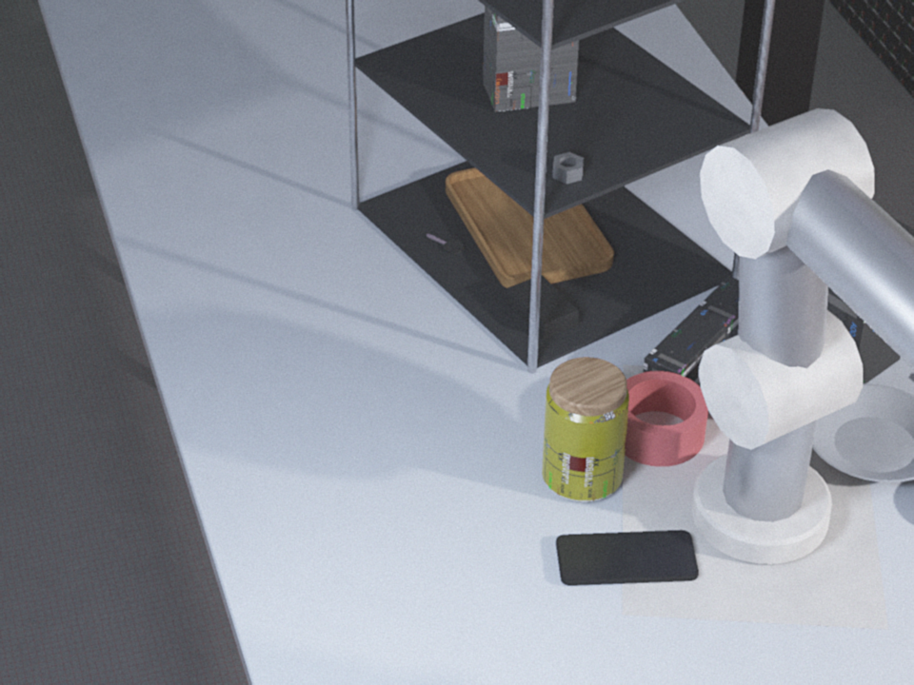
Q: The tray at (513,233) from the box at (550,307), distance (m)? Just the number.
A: 0.18
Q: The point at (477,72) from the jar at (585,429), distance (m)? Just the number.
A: 0.52
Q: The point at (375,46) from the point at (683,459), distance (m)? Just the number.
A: 0.92
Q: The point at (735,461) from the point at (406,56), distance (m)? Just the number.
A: 0.68
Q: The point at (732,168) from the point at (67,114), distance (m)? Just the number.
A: 2.68
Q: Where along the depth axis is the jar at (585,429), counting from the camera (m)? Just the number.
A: 2.10
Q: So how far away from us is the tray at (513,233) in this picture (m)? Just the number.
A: 2.52
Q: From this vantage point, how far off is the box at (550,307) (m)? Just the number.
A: 2.38
